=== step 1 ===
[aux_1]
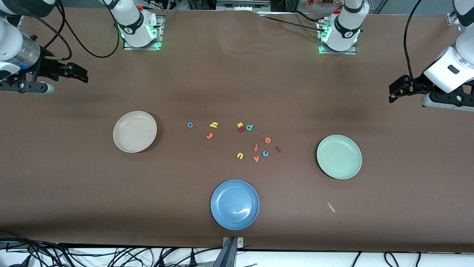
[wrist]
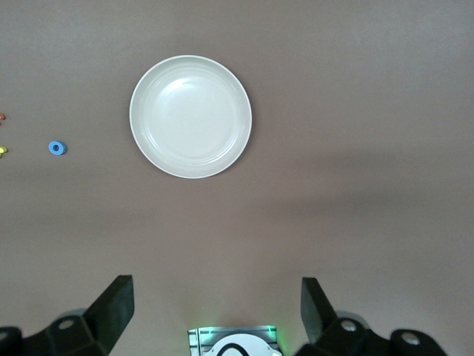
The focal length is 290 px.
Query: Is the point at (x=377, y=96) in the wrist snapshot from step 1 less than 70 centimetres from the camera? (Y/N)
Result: Y
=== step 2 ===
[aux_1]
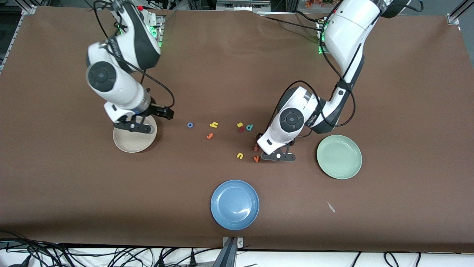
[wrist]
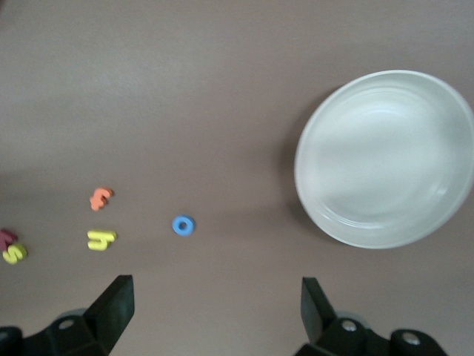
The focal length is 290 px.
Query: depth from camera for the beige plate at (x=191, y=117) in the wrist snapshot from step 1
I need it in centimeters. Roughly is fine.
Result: 49 centimetres
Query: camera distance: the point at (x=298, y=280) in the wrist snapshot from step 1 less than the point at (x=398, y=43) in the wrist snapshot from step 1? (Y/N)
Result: N
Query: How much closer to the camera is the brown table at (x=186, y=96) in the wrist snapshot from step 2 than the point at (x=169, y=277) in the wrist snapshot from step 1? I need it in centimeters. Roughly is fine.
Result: 26 centimetres
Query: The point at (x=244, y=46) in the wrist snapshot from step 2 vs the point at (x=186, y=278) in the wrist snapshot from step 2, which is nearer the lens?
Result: the point at (x=244, y=46) in the wrist snapshot from step 2
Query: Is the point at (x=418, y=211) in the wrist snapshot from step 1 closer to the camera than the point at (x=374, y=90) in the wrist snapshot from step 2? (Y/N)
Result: N
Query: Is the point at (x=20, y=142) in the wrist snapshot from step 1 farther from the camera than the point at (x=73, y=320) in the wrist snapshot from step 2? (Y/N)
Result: Y
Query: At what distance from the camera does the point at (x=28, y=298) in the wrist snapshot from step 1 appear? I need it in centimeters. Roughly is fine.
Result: 59 centimetres
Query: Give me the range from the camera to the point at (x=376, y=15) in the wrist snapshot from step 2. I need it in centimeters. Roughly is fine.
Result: 30 centimetres
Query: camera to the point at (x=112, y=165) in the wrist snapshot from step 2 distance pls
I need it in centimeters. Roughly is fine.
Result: 35 centimetres
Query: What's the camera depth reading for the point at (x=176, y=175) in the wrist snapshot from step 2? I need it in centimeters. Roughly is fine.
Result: 35 centimetres
